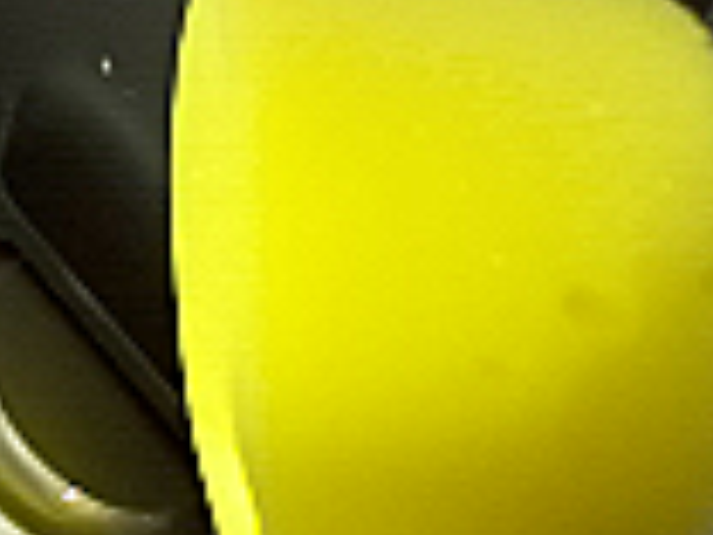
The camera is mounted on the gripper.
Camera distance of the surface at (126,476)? ~17.3 cm
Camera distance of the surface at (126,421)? ~18.3 cm
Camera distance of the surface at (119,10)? ~21.2 cm
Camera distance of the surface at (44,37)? ~22.1 cm
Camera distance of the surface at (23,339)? ~17.2 cm
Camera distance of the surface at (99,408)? ~17.8 cm
